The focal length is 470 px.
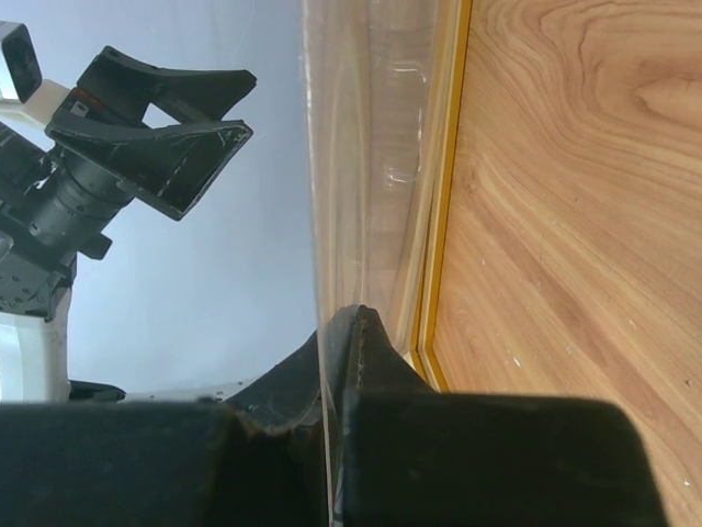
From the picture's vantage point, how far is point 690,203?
0.432 ft

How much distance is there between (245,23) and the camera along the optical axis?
2.184ft

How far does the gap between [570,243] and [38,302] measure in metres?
0.440

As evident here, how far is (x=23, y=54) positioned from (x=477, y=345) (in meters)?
0.363

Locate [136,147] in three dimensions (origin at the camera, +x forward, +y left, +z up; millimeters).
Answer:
(323, 145, 79)

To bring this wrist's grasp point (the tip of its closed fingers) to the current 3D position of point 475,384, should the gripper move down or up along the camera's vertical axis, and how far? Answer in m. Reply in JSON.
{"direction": "down", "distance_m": 0.064}

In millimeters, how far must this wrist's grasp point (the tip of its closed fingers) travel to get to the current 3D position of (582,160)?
116

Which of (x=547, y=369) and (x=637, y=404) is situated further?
(x=547, y=369)

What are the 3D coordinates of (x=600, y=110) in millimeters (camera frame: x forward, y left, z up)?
(171, -94, 57)

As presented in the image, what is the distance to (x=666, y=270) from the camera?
5.59 inches

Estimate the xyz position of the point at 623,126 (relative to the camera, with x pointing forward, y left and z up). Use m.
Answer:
(0.160, -0.095, 0.048)

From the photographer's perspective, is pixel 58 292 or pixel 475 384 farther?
pixel 58 292

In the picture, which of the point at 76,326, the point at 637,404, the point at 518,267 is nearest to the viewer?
the point at 637,404

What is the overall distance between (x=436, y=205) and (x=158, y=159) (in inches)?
8.11

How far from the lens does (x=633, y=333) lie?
158 mm

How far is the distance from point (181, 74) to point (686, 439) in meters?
0.411

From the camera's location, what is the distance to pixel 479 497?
0.096 feet

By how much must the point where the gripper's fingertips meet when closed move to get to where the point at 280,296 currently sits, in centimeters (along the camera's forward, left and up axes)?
(73.6, 13.0, -4.5)

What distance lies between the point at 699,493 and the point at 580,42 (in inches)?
6.43

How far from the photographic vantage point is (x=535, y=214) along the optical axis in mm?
224

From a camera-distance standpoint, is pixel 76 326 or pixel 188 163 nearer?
pixel 188 163

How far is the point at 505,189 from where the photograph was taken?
10.22 inches

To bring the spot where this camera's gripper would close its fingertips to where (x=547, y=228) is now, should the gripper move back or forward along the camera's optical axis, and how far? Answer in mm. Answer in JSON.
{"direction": "forward", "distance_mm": 64}

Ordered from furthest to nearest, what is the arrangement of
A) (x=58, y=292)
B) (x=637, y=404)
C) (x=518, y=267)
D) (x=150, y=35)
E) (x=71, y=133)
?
(x=150, y=35), (x=58, y=292), (x=71, y=133), (x=518, y=267), (x=637, y=404)

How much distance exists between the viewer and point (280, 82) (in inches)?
27.84

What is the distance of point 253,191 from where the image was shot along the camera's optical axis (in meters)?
0.785

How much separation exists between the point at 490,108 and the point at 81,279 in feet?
2.594
